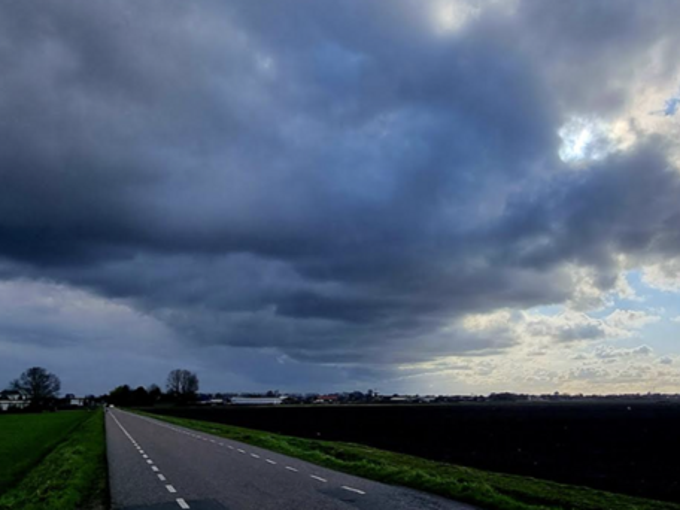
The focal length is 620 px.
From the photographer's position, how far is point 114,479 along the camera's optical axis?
23154mm

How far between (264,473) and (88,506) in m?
8.54

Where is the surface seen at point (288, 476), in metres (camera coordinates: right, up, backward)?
(-2.00, -8.61, -23.88)

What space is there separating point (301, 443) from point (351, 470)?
19.1 metres

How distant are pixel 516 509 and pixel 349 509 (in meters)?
4.96

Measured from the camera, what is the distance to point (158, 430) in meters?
62.2

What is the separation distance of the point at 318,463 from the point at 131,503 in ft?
45.8

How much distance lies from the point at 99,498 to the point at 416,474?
11.5 metres

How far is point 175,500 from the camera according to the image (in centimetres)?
1803

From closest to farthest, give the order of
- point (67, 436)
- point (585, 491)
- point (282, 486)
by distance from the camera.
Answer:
point (282, 486) → point (585, 491) → point (67, 436)

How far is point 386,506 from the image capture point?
17.5 metres

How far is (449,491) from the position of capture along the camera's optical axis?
807 inches

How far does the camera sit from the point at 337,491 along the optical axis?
2006cm

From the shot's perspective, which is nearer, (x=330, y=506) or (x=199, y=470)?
(x=330, y=506)

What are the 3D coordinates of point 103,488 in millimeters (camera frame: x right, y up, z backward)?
(-8049, -7960, -20879)

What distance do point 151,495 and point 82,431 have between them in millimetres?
43959

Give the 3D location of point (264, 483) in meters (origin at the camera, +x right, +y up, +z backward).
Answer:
(-2.65, -8.06, -21.63)

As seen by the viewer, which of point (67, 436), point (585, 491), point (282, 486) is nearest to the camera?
point (282, 486)

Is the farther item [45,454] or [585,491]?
[45,454]

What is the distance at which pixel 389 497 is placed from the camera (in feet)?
62.9

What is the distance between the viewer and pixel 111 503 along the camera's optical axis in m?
17.8

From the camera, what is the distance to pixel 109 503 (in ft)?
58.4

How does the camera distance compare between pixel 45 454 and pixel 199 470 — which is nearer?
pixel 199 470
